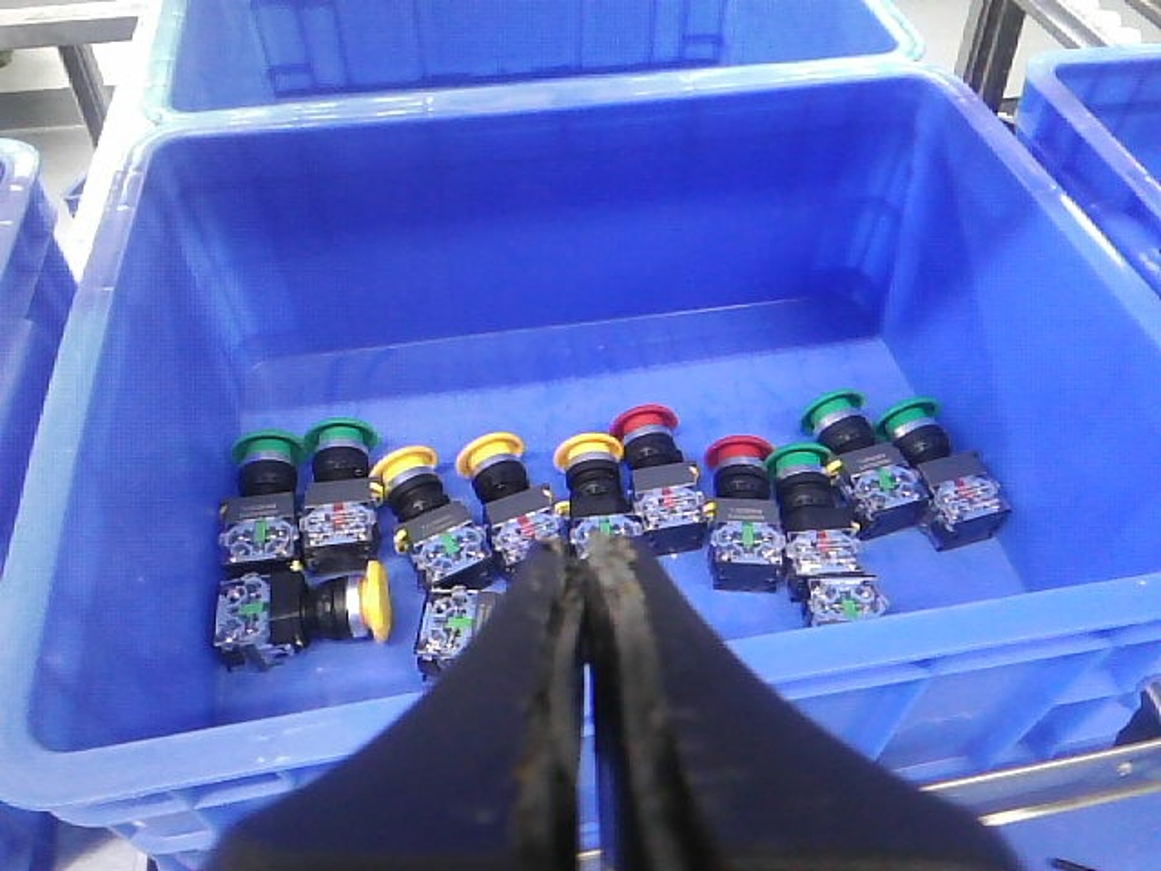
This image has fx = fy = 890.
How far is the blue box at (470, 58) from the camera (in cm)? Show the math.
Real size ~ 41.6 cm
Endpoints: (153, 58), (822, 58)
Size in the image = 822 - 153 = 669 px
Depth = focal length * real size / size in the image = 890 * 41.6 / 669 = 55.3 cm
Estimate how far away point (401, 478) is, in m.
0.46
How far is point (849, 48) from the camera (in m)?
0.56
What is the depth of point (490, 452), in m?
0.47
